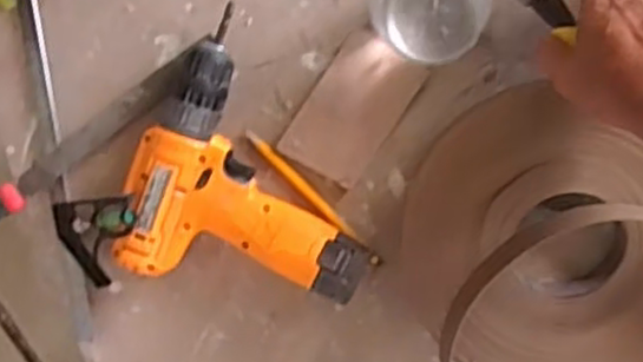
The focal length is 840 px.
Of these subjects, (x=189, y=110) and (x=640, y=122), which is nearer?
(x=640, y=122)

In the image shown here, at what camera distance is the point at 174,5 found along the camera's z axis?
69.0 cm

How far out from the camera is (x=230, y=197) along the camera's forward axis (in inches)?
26.00

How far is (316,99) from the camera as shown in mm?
675

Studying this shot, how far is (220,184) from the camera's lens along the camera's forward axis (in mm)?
661

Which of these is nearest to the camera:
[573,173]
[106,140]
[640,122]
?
[640,122]

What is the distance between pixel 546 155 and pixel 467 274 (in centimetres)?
10.9

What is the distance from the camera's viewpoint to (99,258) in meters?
0.695

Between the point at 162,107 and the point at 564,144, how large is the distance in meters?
0.316

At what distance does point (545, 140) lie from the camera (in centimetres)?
60.4

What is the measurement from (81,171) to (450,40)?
1.038 feet

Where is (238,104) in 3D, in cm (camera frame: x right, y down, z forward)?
(-6.7, -6.3, 69.0)

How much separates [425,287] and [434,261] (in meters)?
0.022

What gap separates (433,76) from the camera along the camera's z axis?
0.667 metres

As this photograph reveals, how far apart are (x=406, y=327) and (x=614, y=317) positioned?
0.534 feet

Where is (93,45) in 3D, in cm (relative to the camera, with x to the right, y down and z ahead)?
(-18.7, -11.3, 69.6)

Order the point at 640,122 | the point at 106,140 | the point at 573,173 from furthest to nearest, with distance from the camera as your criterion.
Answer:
the point at 106,140 > the point at 573,173 > the point at 640,122

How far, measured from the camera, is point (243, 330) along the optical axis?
2.352ft

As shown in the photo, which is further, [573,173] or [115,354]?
[115,354]

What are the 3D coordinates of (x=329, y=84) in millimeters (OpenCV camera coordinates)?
(7, -78, 672)

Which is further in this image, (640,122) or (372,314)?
(372,314)

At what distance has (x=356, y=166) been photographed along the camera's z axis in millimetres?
684

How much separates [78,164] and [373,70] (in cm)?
25.3
